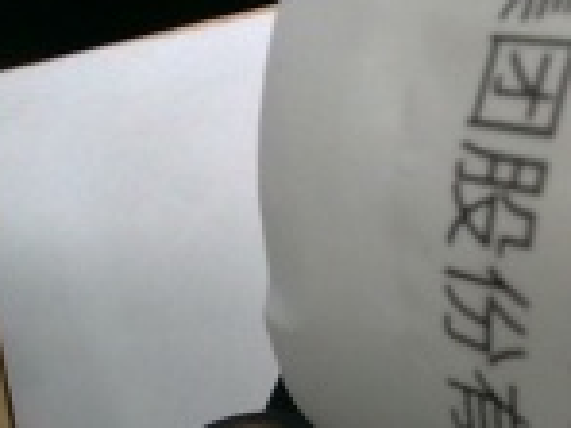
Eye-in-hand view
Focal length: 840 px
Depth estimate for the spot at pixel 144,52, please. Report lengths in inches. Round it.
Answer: 15in.
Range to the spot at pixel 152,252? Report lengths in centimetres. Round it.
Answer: 28cm.
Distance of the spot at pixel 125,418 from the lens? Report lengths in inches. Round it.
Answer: 9in.
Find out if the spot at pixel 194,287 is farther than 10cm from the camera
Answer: Yes.
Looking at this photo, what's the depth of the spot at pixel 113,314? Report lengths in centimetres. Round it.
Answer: 26cm.
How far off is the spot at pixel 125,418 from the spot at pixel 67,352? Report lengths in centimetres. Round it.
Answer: 3cm.
